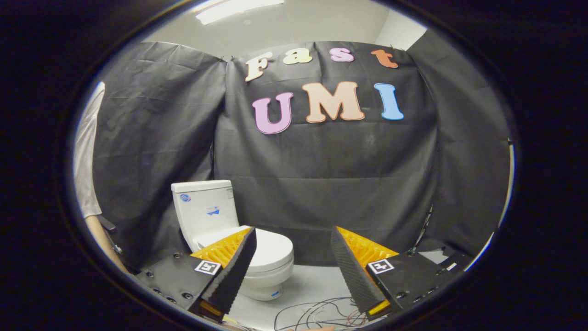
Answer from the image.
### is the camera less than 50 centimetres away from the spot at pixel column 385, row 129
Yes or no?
No.

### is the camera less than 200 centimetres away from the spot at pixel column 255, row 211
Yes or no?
Yes.

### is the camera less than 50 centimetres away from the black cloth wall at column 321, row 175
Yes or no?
No.

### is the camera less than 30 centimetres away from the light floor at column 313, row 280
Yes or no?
No.

